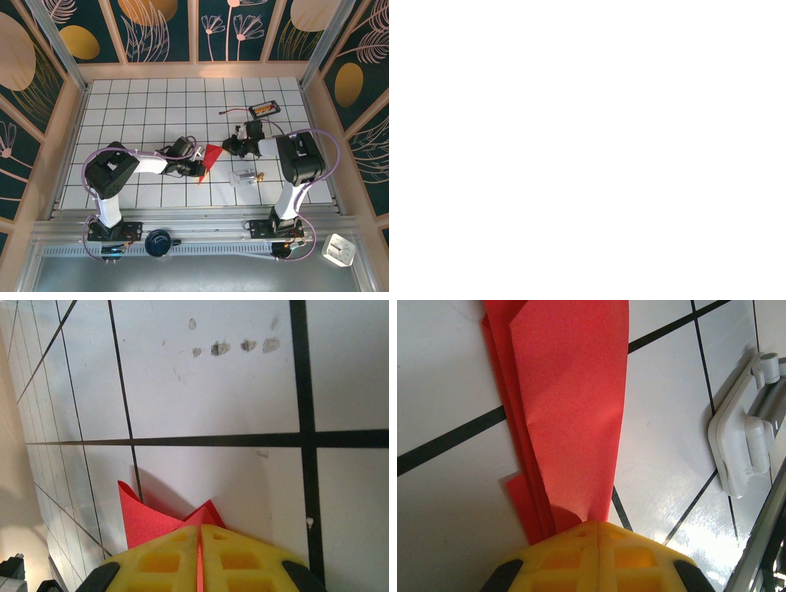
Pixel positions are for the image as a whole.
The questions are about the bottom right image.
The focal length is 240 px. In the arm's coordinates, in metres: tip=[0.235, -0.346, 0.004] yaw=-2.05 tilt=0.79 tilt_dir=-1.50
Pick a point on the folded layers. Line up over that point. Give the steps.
Folded layers: at (574, 403)
Spot straight below the gripper: (589, 532)
Gap right in the picture: about -0.010 m
Gap up in the picture: about 0.050 m
Picture right, in the arm's axes = (cos(yaw), sin(yaw)) = (cos(-2.05), sin(-2.05)) = (-0.461, -0.887)
Picture up, in the arm's axes = (-sin(yaw), cos(yaw)) = (0.887, -0.461)
Move = gap right * picture right + gap up * picture up = -0.010 * (-0.461, -0.887) + 0.050 * (0.887, -0.461) = (0.049, -0.014) m
Goal = tip + move = (0.235, -0.346) + (0.049, -0.014) = (0.284, -0.360) m
Distance to move = sqrt(0.049^2 + (-0.014)^2) = 0.051 m
Lined up before the move (within 0.02 m)? 0.051 >= 0.02, so no
